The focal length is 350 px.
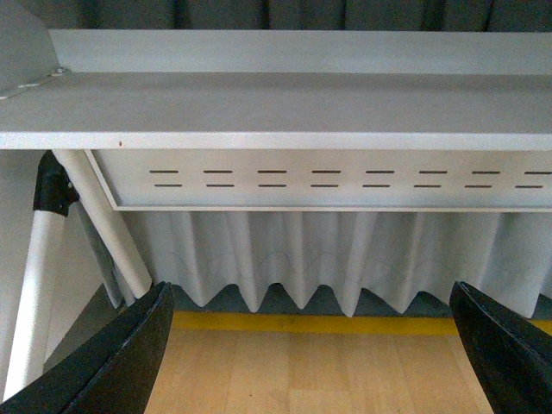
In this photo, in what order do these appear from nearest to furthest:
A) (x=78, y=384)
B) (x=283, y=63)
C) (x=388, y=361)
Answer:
1. (x=78, y=384)
2. (x=283, y=63)
3. (x=388, y=361)

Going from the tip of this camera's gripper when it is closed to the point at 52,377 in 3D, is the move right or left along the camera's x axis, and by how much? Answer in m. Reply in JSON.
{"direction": "left", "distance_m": 0.051}

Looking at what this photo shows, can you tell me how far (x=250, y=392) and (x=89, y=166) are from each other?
0.49 metres

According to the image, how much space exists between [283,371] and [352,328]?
0.19 meters

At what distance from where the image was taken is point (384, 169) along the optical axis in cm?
53.3

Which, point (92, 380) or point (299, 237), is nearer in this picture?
point (92, 380)

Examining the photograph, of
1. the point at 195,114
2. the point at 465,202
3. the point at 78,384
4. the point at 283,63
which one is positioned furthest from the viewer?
the point at 465,202

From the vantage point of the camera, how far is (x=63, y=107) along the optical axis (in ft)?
1.34

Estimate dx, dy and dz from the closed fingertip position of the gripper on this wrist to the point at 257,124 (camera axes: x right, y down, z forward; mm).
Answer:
(-29, -116, 270)

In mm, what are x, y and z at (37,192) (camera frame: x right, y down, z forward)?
(-334, -27, 479)

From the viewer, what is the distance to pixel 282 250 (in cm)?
74.9

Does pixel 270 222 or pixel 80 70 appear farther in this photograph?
pixel 270 222

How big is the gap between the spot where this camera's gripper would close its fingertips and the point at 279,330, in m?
0.71

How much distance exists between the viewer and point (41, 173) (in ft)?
1.59

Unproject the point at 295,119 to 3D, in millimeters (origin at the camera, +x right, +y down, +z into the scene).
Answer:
(22, -103, 382)

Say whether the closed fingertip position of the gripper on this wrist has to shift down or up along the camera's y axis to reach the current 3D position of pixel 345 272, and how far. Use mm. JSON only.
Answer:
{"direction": "down", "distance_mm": 107}

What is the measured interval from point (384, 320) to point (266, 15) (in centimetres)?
66.1

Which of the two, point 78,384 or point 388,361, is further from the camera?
point 388,361

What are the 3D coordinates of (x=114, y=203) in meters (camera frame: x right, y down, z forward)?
(-0.262, -0.013, 0.556)

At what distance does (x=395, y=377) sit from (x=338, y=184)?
41.1 cm

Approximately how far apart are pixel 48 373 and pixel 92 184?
531 mm

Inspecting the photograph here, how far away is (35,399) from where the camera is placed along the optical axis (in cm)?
5.9

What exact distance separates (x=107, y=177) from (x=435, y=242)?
622mm

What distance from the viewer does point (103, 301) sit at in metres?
0.71

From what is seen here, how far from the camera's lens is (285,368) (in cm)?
69.4

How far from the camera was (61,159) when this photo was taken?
1.533 ft

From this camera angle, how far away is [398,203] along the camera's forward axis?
1.936 feet
